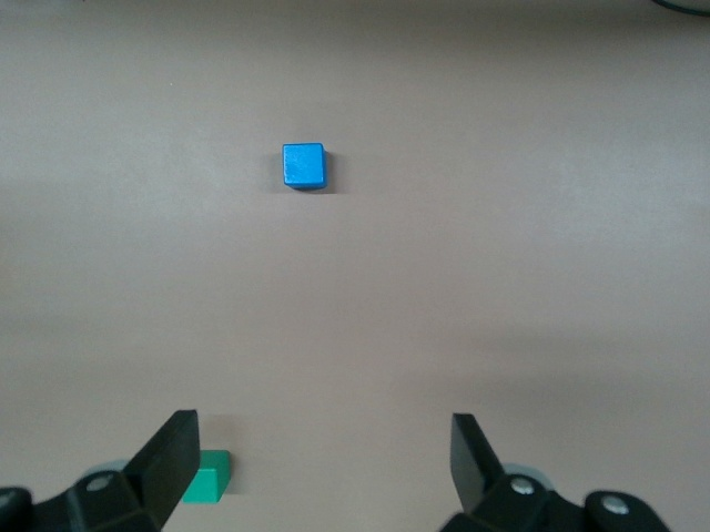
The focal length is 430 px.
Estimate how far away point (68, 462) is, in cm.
61.3
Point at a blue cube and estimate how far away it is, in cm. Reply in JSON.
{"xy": [302, 165], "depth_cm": 51.7}
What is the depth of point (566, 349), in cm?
58.2
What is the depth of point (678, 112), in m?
0.552
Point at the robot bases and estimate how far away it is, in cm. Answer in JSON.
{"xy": [150, 471], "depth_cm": 11.4}
